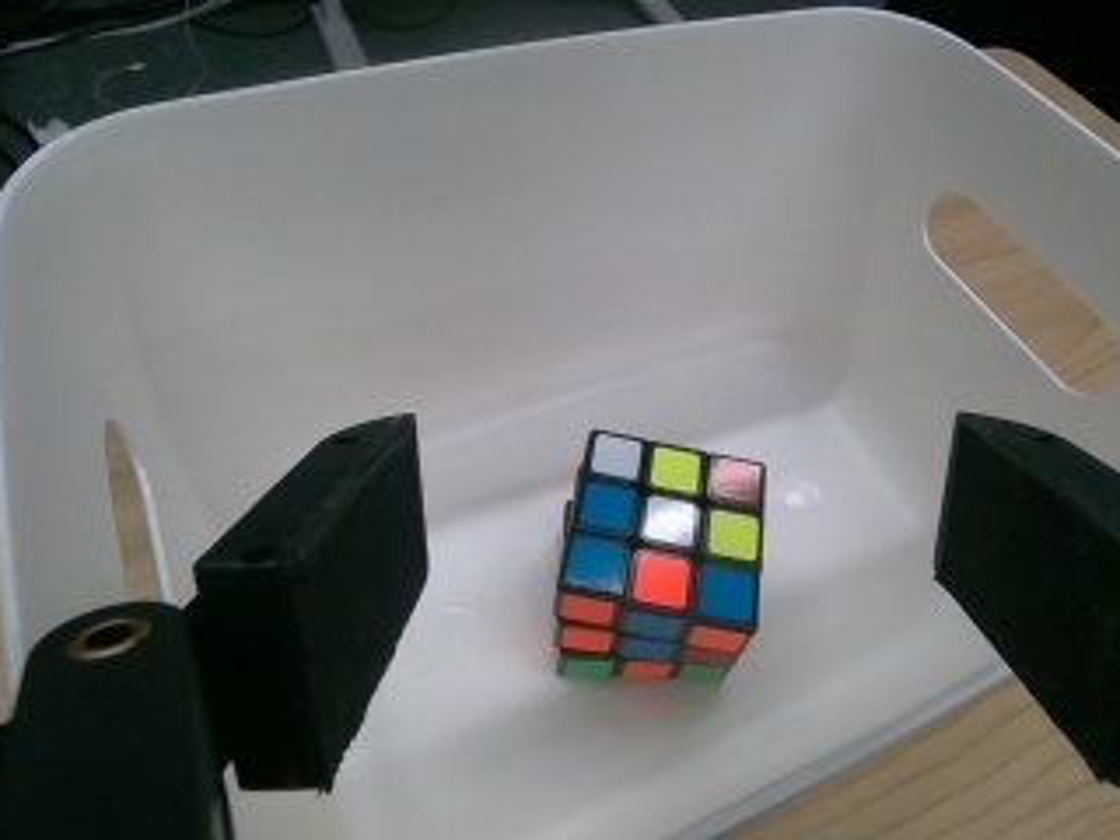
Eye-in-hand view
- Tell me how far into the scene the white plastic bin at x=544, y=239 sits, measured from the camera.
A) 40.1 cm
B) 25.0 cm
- B) 25.0 cm
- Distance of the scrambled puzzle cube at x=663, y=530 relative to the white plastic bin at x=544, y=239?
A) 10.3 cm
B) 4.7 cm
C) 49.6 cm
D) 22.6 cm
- A) 10.3 cm
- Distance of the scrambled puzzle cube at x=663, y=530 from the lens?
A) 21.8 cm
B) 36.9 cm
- A) 21.8 cm
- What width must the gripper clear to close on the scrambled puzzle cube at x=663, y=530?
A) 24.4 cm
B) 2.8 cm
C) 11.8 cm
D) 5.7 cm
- D) 5.7 cm
